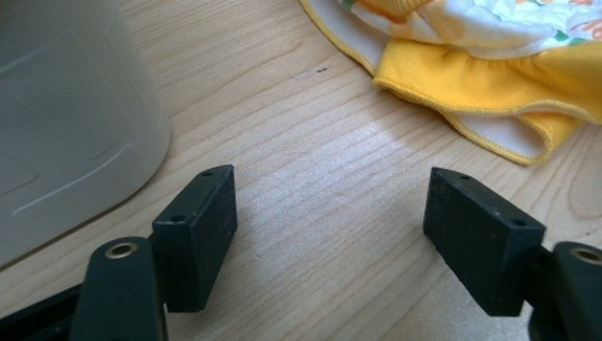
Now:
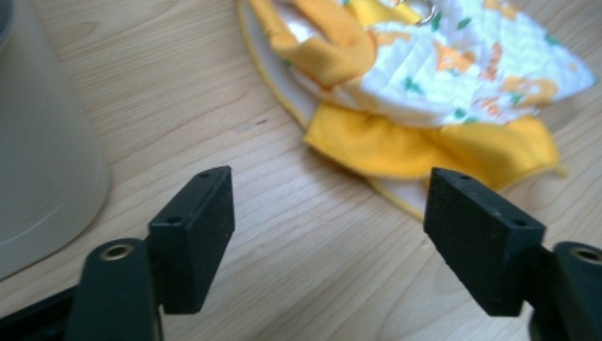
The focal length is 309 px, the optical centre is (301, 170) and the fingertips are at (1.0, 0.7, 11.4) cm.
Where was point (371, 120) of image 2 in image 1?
[449, 55]
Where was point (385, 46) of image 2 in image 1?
out of view
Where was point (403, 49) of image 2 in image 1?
out of view
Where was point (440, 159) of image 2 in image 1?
[536, 94]
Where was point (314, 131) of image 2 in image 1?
[386, 70]
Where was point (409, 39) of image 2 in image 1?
out of view
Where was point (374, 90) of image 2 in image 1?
[460, 11]
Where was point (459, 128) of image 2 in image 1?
[565, 49]
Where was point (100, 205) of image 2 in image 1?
[162, 157]
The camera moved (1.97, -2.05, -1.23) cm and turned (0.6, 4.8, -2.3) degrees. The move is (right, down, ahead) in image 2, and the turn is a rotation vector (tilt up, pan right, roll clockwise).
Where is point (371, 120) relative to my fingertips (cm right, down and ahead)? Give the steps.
Match in image 1: (449, 55)
Lens distortion: small
Corrected for the turn = (449, 55) rotated by (-0.6, -4.8, 2.3) degrees = (422, 68)
Parallax in y = 68 - 120 = -52 px
Pixels from centre = 68 - 170 = -102 px
Depth = (focal length * move down - pixels from centre * move ahead) / parallax = (309 * (-2.05) - (-102) * (-1.23)) / (-52) = (-633.45 - 125.46) / (-52) = -758.91 / (-52) = 14.6 cm
Right of the camera = (x - centre x) * depth / focal length = (371 - 301) * 14.6 / 309 = 3.3 cm
Down from the camera = (y - centre y) * depth / focal length = (120 - 170) * 14.6 / 309 = -2.4 cm
Offset = (right, down, depth) - fingertips = (3.3, -2.4, 14.6) - (1.0, 0.7, 11.4) = (2.3, -3.1, 3.2) cm
Is that point where the fingertips would close? no
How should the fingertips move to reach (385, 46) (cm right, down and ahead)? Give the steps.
Match in image 1: out of view, so can't triangulate
Depth by eye ~ 15.4 cm
Right of the camera = (x - centre x) * depth / focal length = (385 - 301) * 15.4 / 309 = 4.2 cm
Down from the camera = (y - centre y) * depth / focal length = (46 - 170) * 15.4 / 309 = -6.2 cm
Offset = (right, down, depth) - fingertips = (4.2, -6.2, 15.4) - (1.0, 0.7, 11.4) = (3.2, -6.9, 4.0) cm
Is that point where the fingertips would close? no
